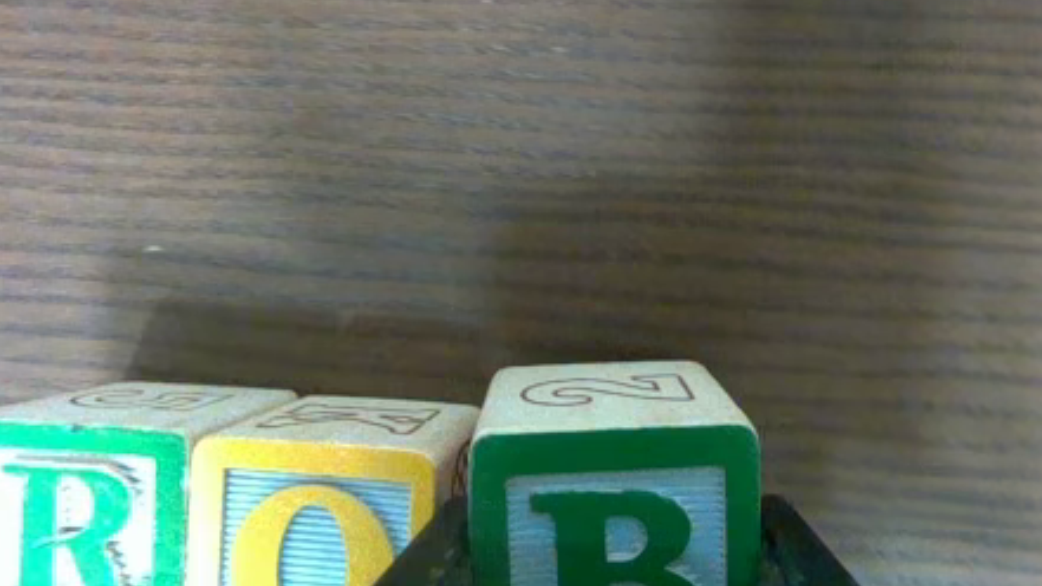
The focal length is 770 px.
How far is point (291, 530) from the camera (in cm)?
8.7
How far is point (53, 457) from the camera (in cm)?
8.8
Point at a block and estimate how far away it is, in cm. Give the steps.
Position in the image: (613, 452)
Opposite edges: (471, 530), (759, 530)
Span in pixels = 759 - 471 = 288 px
True span ≈ 2.9 cm
Distance from the camera = focal length × true span / span in pixels = 770 × 2.9 / 288 = 7.8 cm
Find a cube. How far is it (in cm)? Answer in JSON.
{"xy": [324, 476], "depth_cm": 8.7}
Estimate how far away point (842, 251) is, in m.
0.115
